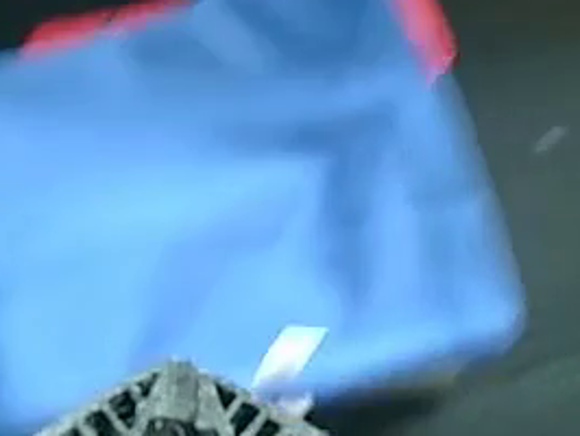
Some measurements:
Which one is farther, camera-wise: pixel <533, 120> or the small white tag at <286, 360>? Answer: pixel <533, 120>
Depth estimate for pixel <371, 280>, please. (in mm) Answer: approx. 346 mm
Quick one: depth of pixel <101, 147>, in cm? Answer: approx. 35.4 cm
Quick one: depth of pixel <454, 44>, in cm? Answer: approx. 47.0 cm
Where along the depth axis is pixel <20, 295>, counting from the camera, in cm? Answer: approx. 32.0 cm
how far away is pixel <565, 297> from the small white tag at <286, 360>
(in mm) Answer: approx. 146 mm
